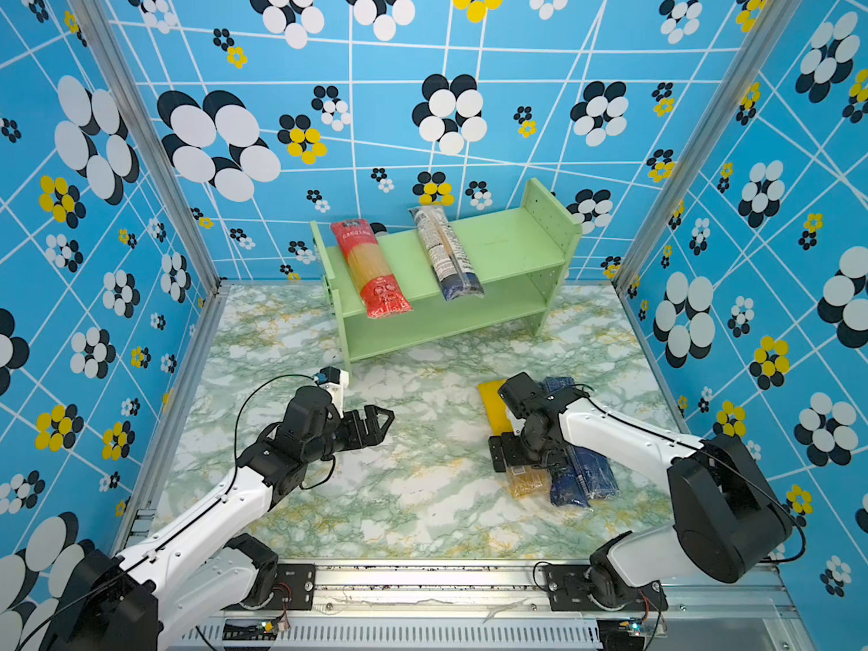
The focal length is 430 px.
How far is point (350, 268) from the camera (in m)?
0.847
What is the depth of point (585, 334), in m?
1.110
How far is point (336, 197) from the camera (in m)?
1.067
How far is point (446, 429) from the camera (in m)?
0.946
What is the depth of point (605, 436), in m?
0.563
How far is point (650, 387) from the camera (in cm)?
101.7
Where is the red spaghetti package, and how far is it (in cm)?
(383, 294), 76.8 cm
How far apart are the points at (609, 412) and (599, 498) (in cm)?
35.2
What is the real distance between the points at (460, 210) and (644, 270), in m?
0.537
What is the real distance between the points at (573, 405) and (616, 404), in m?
0.439
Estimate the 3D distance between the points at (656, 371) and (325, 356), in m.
0.844
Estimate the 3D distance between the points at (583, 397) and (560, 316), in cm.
55.3
